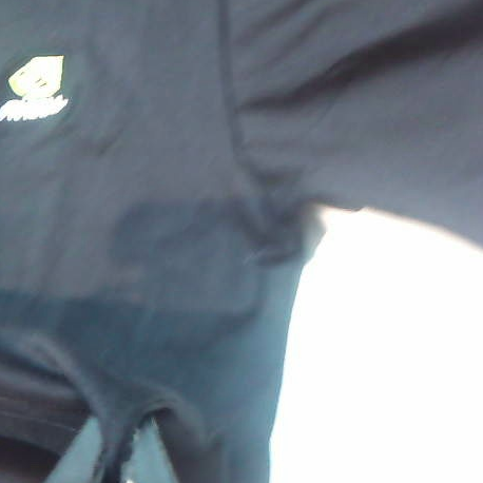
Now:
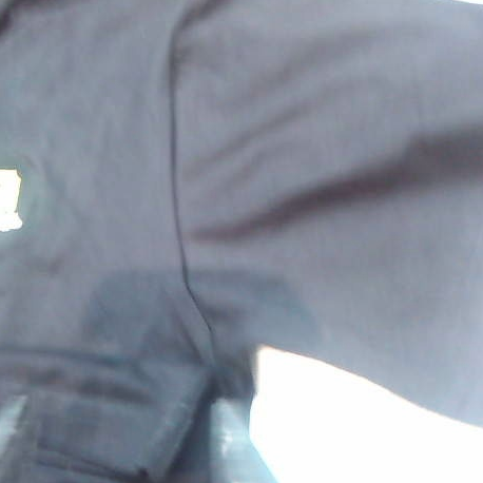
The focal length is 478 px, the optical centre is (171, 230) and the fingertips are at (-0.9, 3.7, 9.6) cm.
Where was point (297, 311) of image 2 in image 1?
[361, 171]
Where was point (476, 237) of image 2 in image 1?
out of view
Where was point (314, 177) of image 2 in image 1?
[383, 31]
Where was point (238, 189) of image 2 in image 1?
[296, 53]
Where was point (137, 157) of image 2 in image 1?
[185, 32]
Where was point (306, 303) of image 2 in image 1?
[372, 163]
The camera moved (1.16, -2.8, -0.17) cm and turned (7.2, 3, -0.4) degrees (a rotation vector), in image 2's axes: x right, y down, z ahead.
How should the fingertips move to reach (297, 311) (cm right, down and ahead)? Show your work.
In image 1: (361, 171)
Lens distortion: small
Without the rotation = (361, 171) rotated by (-7.2, -3, 0.4) degrees = (331, 233)
Disparity in y = 233 - 311 = -78 px
Pixels from centre = 233 - 230 = 3 px
Depth = (focal length * move down - pixels from centre * move ahead) / disparity = (478 * (-2.8) - 3 * (-0.17)) / (-78) = (-1338.4 - (-0.51)) / (-78) = -1337.89 / (-78) = 17.2 cm
Right of the camera = (x - centre x) * depth / focal length = (297 - 171) * 17.2 / 478 = 4.5 cm
Down from the camera = (y - centre y) * depth / focal length = (311 - 230) * 17.2 / 478 = 2.9 cm
Offset = (right, down, depth) - fingertips = (4.5, 2.9, 17.2) - (-0.9, 3.7, 9.6) = (5.4, -0.8, 7.6) cm
Would closing now pinch that exact spot? no
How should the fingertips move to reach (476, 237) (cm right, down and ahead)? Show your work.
In image 1: out of view, so can't triangulate
Depth by eye ≈ 16.3 cm
Right of the camera = (x - centre x) * depth / focal length = (476 - 171) * 16.3 / 478 = 10.4 cm
Down from the camera = (y - centre y) * depth / focal length = (237 - 230) * 16.3 / 478 = 0.2 cm
Offset = (right, down, depth) - fingertips = (10.4, 0.2, 16.3) - (-0.9, 3.7, 9.6) = (11.3, -3.5, 6.7) cm
Would closing now pinch that exact spot? no
